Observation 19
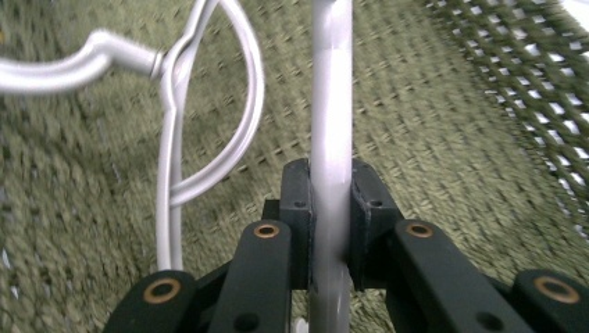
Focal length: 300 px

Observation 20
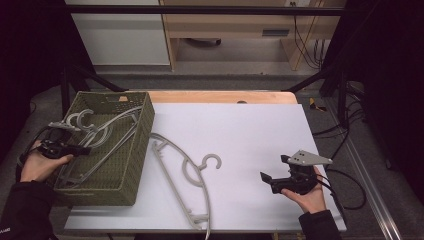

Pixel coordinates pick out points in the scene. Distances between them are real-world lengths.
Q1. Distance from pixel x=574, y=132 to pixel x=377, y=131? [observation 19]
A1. ~0.11 m.

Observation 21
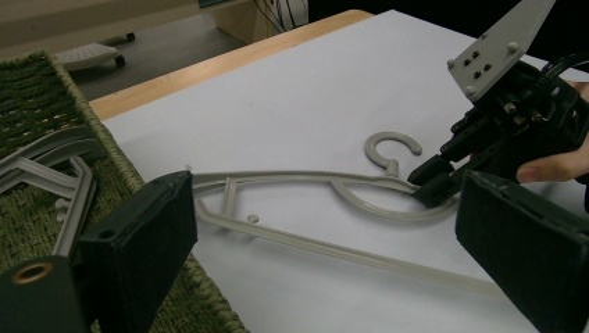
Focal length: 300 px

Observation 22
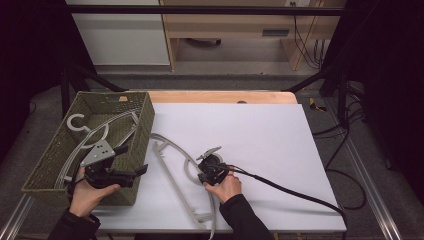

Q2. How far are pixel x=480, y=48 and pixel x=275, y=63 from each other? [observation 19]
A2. ~0.14 m.

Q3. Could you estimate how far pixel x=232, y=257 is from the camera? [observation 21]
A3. ~0.25 m.

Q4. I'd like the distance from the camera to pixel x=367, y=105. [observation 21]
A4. ~0.41 m.

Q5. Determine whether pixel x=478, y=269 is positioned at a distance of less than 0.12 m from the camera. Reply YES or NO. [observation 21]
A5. NO.

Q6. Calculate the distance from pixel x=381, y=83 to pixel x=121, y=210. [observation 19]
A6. ~0.19 m.

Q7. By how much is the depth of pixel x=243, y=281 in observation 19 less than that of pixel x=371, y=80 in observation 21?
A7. 0.40 m.

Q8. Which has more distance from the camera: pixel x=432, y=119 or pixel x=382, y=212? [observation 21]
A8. Pixel x=432, y=119.

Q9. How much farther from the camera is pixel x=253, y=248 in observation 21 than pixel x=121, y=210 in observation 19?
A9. 0.08 m.

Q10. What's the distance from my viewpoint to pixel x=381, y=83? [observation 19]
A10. ~0.21 m.

